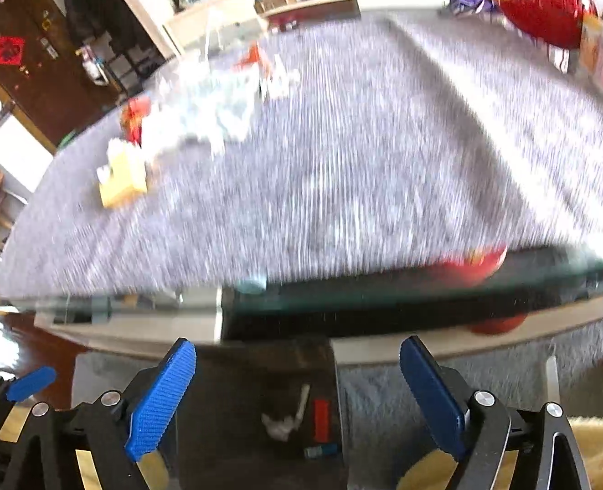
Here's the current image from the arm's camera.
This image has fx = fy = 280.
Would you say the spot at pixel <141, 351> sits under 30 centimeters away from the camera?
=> No.
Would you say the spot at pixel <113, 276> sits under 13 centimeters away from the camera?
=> No.
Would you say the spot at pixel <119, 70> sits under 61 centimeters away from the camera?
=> No.
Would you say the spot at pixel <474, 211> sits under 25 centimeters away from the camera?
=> Yes.
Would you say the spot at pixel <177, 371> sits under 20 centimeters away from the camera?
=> Yes.
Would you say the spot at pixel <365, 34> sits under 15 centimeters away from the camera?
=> No.
